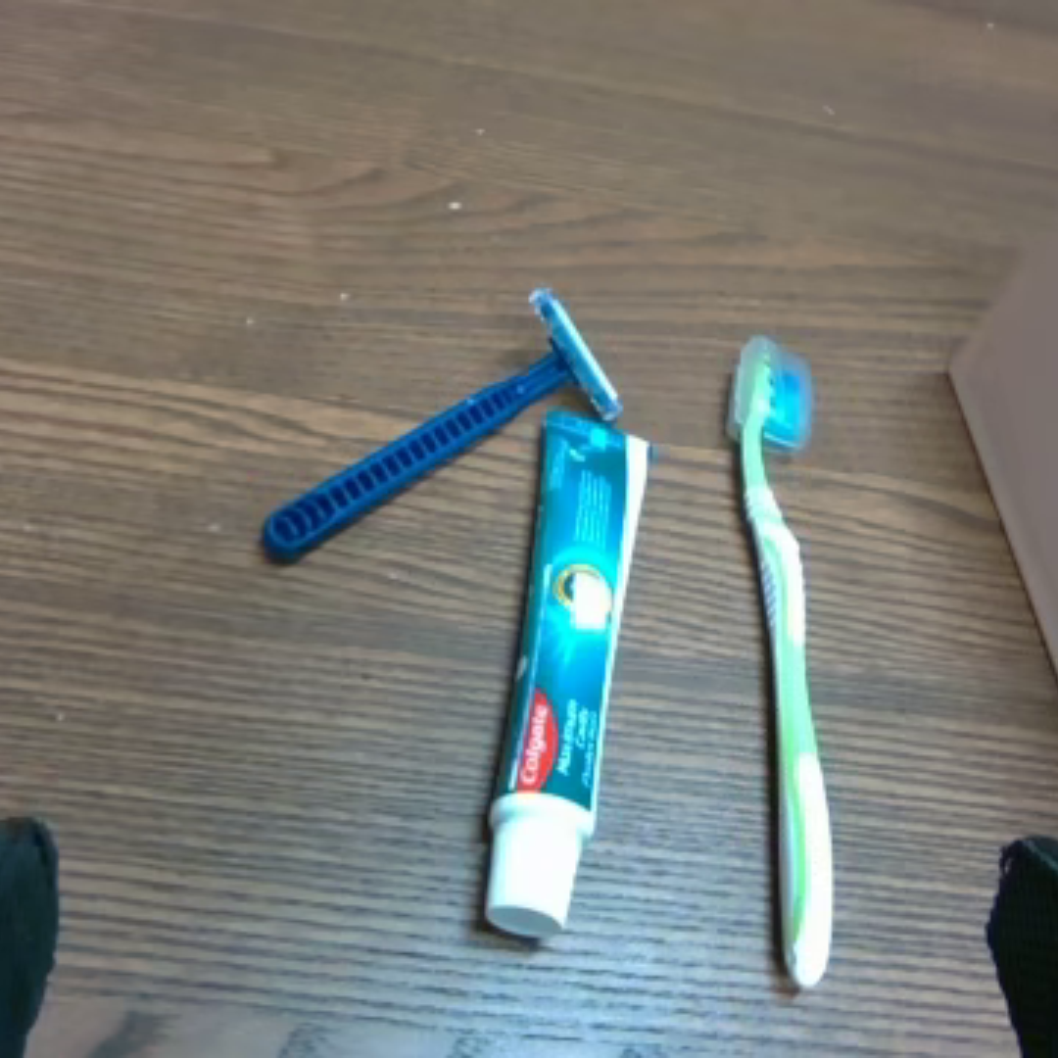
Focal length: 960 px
The toothpaste tube at column 592, row 454 measures 2.0cm across.
The estimated depth of the blue razor from the camera is 25.3cm.
The toothpaste tube at column 592, row 454 sits 26.6cm from the camera.
